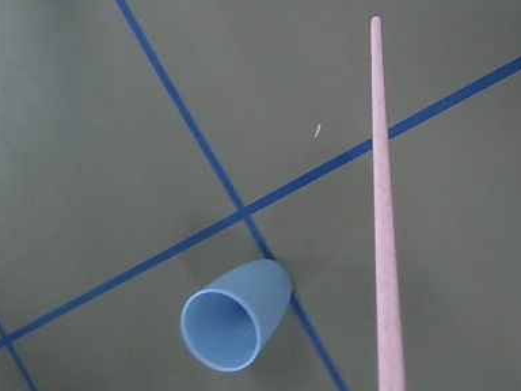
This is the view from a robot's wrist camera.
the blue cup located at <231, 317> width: 7.1 cm.
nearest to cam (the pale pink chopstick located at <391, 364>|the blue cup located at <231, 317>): The pale pink chopstick.
